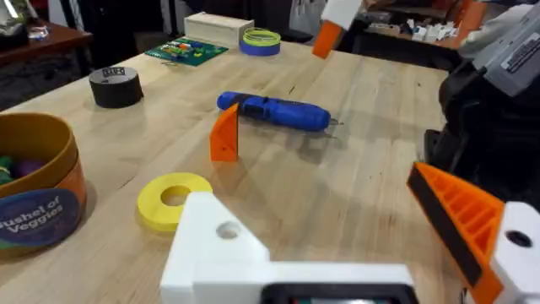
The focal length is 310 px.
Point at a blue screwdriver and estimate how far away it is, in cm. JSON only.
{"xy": [274, 110], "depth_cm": 53.0}
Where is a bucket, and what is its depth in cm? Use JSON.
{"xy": [38, 194], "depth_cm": 27.8}
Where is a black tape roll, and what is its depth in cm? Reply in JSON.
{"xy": [116, 86], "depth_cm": 54.9}
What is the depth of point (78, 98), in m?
0.588
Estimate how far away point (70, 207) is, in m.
0.319
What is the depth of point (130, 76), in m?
0.572
